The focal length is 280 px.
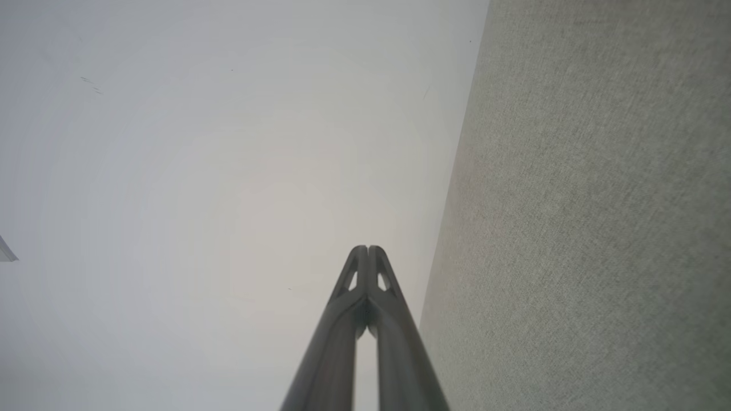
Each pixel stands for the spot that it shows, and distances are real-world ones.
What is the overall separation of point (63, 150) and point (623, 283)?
0.75 m

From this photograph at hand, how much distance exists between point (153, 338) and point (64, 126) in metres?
0.51

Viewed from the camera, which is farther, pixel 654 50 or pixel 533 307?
pixel 533 307

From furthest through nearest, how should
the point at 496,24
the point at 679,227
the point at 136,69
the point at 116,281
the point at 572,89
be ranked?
the point at 116,281 > the point at 136,69 > the point at 496,24 > the point at 572,89 > the point at 679,227

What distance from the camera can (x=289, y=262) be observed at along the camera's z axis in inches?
24.53

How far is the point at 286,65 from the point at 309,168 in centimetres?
18.0

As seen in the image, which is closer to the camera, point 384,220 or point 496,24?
point 496,24

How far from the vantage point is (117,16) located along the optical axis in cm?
40.8

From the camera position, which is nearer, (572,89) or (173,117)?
(572,89)

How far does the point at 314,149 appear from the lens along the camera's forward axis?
530mm

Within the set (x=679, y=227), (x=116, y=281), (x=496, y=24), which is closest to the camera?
(x=679, y=227)

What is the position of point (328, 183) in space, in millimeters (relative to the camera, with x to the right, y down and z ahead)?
(-71, -42, 556)

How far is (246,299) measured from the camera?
655mm

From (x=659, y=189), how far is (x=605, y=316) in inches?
2.69

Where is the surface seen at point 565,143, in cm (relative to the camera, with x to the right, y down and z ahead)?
(12.1, -3.7, 16.8)

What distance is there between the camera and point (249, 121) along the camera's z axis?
1.627 ft

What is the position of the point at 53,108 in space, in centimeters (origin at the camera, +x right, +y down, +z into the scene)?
(-52.2, -16.4, 44.9)

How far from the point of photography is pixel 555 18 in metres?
0.18

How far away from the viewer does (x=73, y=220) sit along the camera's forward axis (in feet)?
1.75

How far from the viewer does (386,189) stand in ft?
1.87

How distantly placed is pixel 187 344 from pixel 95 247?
31.3cm

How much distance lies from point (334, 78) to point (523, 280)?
42.7 cm

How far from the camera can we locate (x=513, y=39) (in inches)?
9.12
